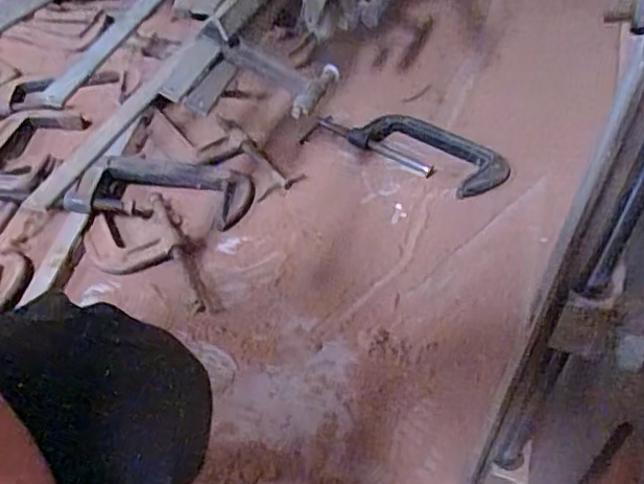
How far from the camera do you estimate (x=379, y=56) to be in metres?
1.198

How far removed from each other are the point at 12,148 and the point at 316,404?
24.67 inches

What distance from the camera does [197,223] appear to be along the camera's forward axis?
92.0 cm

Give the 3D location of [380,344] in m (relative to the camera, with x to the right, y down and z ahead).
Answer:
(0.068, 0.119, 0.764)

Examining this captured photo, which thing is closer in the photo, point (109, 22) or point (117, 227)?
point (117, 227)

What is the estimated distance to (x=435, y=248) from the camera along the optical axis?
0.870 metres

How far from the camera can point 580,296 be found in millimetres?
406

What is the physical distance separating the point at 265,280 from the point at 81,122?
0.450m

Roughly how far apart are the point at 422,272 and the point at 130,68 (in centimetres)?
61.0

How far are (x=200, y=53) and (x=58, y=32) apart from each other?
61.4 centimetres

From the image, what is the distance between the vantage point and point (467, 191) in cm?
95.5

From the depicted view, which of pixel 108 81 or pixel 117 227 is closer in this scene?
pixel 117 227

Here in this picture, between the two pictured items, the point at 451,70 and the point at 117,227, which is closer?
the point at 117,227

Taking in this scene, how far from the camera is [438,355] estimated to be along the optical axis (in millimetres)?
752

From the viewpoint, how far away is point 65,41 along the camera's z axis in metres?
1.257

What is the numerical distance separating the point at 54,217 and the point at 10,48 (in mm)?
500

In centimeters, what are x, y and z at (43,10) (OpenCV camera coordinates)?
(-53.3, -44.0, 132.0)

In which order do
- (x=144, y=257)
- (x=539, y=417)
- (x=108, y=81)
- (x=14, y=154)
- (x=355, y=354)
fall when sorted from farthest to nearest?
(x=108, y=81) → (x=14, y=154) → (x=144, y=257) → (x=355, y=354) → (x=539, y=417)

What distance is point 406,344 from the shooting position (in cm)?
76.6

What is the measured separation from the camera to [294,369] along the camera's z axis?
2.439ft

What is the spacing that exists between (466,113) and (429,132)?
127 millimetres

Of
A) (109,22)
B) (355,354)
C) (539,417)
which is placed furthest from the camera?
(109,22)

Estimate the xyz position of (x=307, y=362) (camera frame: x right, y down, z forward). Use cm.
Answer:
(-1.6, 13.7, 75.0)
